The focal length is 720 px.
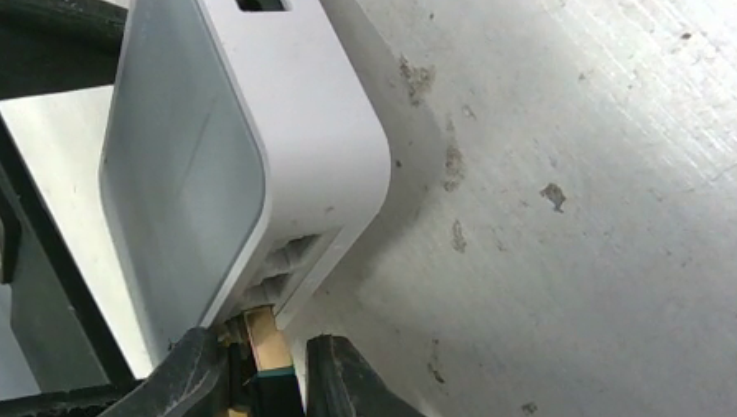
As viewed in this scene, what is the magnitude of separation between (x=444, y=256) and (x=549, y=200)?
0.089 ft

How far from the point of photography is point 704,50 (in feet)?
0.31

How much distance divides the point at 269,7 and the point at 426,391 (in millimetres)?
84

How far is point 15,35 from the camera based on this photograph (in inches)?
5.94

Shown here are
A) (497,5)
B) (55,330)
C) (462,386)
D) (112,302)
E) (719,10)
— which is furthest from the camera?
(55,330)

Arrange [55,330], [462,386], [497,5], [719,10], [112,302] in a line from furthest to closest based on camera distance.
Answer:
[55,330] → [112,302] → [462,386] → [497,5] → [719,10]

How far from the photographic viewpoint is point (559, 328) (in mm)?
122

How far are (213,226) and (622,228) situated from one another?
68mm

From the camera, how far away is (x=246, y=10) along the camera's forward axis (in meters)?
0.13

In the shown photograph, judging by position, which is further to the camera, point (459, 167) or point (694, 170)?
point (459, 167)

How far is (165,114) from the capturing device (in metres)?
0.14

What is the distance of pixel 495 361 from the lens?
13.4 centimetres

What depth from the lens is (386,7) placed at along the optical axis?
5.17 inches

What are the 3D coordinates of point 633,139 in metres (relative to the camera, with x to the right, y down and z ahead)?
(0.036, -0.009, 0.104)

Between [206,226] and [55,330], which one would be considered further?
[55,330]

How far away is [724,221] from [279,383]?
8.1cm

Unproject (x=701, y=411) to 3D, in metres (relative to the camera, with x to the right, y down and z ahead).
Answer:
(0.047, 0.029, 0.107)

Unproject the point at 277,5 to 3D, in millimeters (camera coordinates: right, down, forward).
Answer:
(-17, -36, 130)

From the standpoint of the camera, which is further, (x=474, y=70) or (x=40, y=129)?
(x=40, y=129)

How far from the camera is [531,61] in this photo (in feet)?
0.37

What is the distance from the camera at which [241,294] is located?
13.5 cm

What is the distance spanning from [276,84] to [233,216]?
2.3 centimetres
